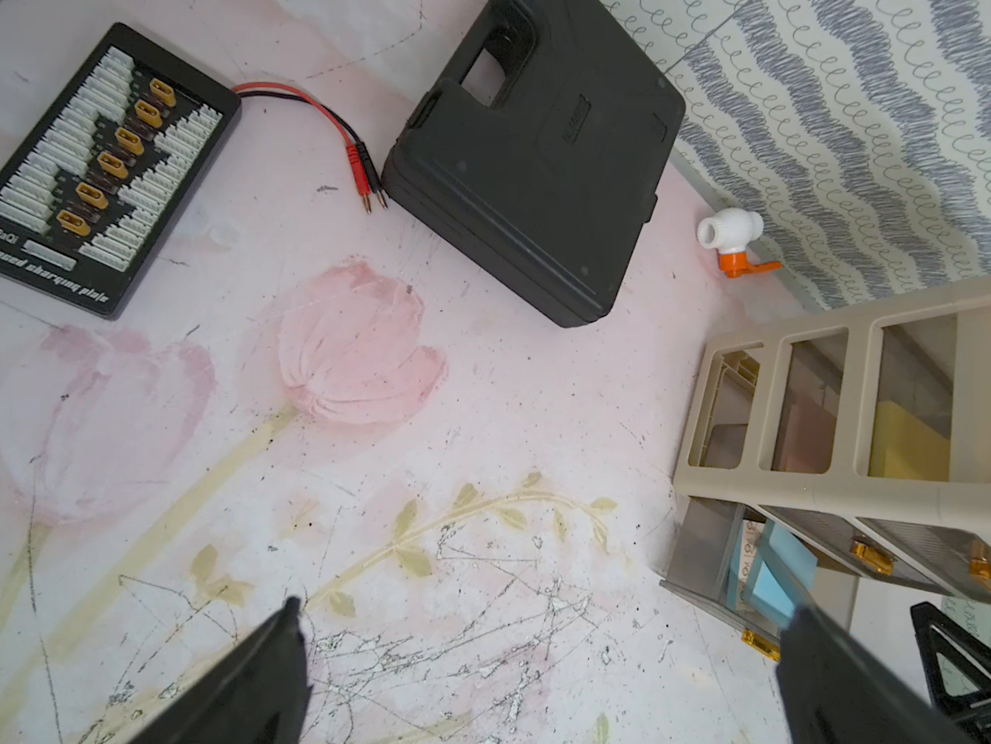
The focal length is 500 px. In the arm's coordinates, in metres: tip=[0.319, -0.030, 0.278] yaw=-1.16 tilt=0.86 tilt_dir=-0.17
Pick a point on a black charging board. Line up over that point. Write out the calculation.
Black charging board: at (80, 205)
Where the gripper would land: (320, 521)
Offset right in the picture ≈ -0.133 m
Offset up in the picture ≈ 0.156 m
Picture right, in the arm's axes = (cos(yaw), sin(yaw)) = (cos(-1.16), sin(-1.16)) = (0.399, -0.917)
Picture up, in the arm's axes = (-sin(yaw), cos(yaw)) = (0.917, 0.399)
Move = offset right × picture right + offset up × picture up = -0.133 × (0.399, -0.917) + 0.156 × (0.917, 0.399) = (0.090, 0.184) m
Target = tip + move = (0.319, -0.030) + (0.090, 0.184) = (0.409, 0.154) m
Length of the move = √(0.090² + 0.184²) = 0.205 m
Lined up to begin with (within 0.02 m)? 0.205 ≥ 0.02, so no
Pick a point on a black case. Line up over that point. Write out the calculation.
Black case: at (528, 177)
Where the gripper would land: (320, 521)
Offset right in the picture ≈ 0.104 m
Offset up in the picture ≈ 0.217 m
Picture right, in the arm's axes = (cos(yaw), sin(yaw)) = (cos(-1.16), sin(-1.16)) = (0.399, -0.917)
Picture up, in the arm's axes = (-sin(yaw), cos(yaw)) = (0.917, 0.399)
Move = offset right × picture right + offset up × picture up = 0.104 × (0.399, -0.917) + 0.217 × (0.917, 0.399) = (0.240, -0.009) m
Target = tip + move = (0.319, -0.030) + (0.240, -0.009) = (0.559, -0.039) m
Length of the move = √(0.240² + (-0.009)²) = 0.240 m
Lined up to begin with (within 0.02 m)? 0.240 ≥ 0.02, so no
